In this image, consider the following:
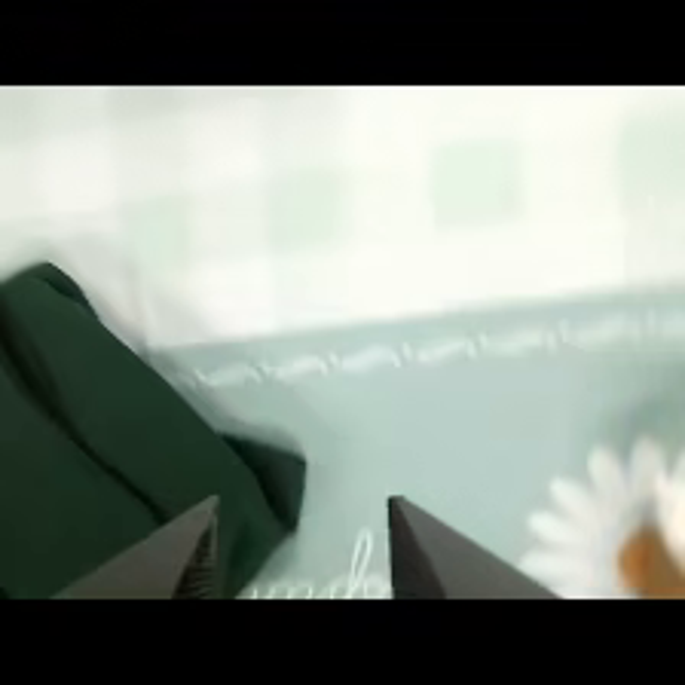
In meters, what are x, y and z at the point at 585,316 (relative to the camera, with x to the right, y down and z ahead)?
(0.133, -0.030, 0.325)

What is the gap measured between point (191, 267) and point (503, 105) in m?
0.172

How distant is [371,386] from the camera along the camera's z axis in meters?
0.352

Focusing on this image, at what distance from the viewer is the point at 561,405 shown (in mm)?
330

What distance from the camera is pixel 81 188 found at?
37.9 cm

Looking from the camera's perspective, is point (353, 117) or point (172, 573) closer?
point (172, 573)

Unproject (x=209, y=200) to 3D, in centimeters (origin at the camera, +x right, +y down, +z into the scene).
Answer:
(-4.6, -9.4, 36.3)

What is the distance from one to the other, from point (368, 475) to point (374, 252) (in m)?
0.112

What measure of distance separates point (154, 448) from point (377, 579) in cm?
13.3

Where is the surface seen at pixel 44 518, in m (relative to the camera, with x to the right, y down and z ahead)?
(-0.132, 0.072, 0.367)

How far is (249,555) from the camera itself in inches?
14.02

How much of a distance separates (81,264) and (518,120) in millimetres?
235

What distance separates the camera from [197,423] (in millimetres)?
360

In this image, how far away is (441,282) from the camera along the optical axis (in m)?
0.339

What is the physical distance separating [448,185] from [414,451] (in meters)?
0.130

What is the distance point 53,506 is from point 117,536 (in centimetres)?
3.8

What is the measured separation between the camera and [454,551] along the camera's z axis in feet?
0.510

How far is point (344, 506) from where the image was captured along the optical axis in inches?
14.25

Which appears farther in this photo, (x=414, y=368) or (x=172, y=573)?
(x=414, y=368)

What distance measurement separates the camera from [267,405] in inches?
14.46

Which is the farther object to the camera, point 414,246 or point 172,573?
point 414,246
